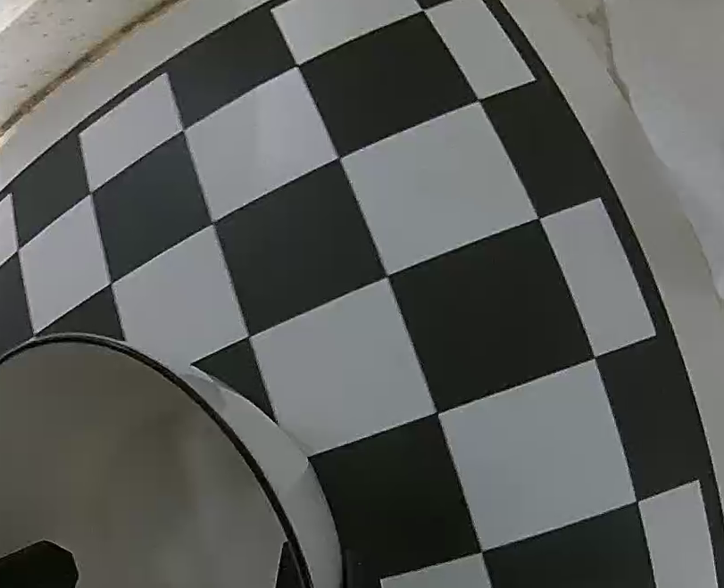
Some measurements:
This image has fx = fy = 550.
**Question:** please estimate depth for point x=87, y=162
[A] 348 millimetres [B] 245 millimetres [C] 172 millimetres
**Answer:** [C]

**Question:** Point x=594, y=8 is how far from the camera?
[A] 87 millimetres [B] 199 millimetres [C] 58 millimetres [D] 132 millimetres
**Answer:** [D]

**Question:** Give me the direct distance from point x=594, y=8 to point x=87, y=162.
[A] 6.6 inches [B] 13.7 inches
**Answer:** [A]

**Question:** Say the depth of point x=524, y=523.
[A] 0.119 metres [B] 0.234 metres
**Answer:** [A]

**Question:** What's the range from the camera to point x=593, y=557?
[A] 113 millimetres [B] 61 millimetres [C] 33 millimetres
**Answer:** [A]

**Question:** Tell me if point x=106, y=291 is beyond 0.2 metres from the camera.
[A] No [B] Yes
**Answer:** [A]

